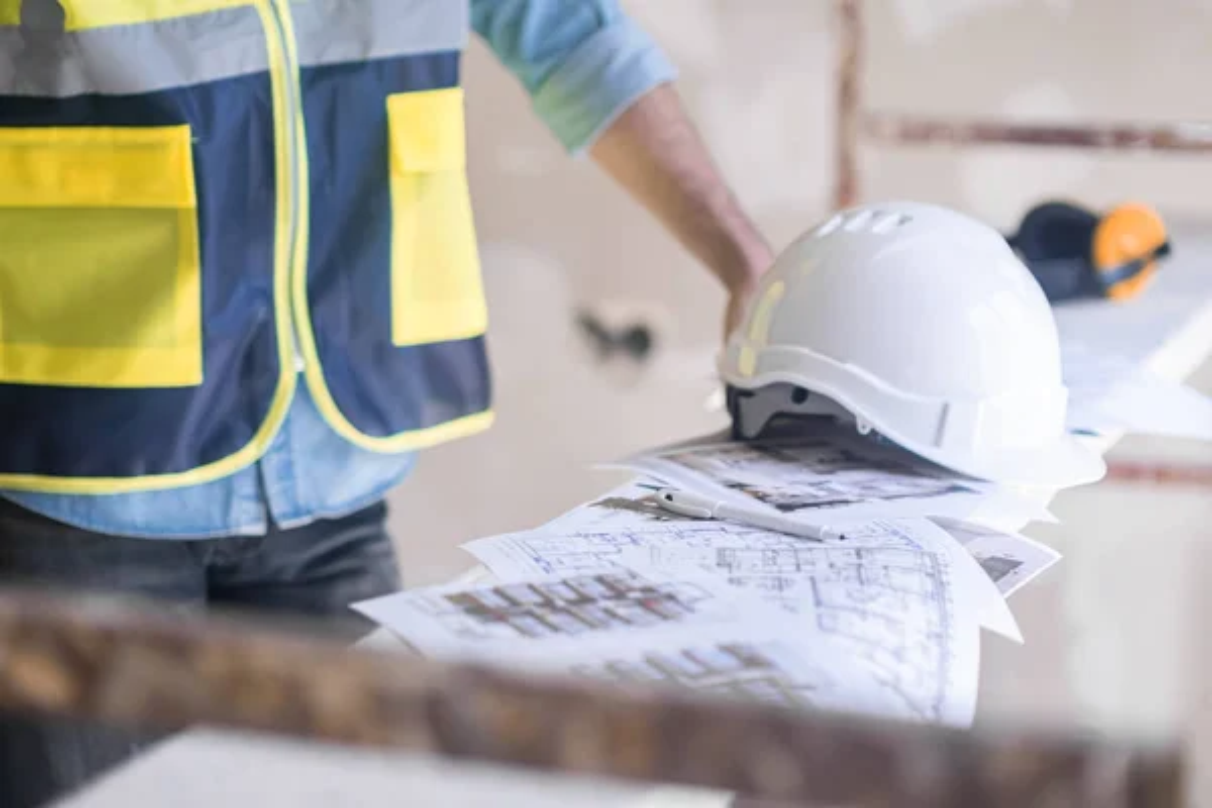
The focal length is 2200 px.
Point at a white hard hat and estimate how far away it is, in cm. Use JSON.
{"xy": [914, 344], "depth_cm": 157.9}
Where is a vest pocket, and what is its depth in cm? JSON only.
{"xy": [433, 223], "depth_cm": 170.8}
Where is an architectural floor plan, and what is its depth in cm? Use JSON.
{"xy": [802, 584], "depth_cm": 134.3}
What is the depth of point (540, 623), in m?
1.270
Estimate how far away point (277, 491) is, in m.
1.600
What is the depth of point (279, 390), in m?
1.585
